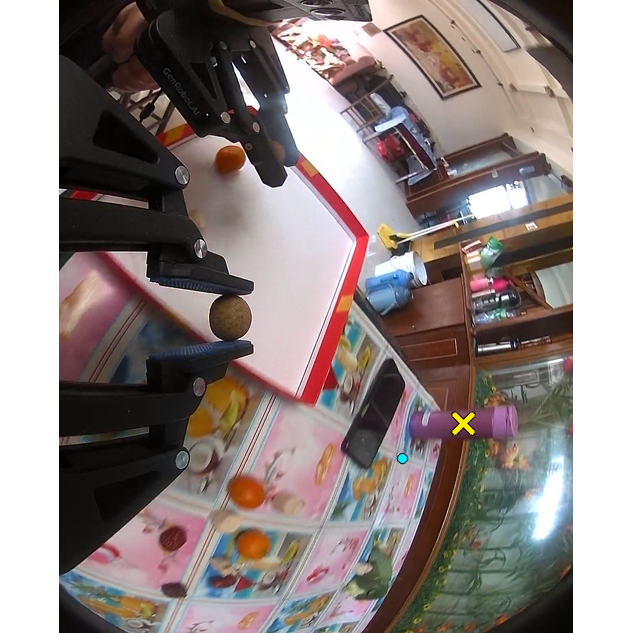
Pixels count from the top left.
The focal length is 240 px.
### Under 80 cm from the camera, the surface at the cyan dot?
Yes

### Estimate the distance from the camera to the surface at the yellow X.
About 35.1 cm

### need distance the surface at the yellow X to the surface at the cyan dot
About 13.5 cm

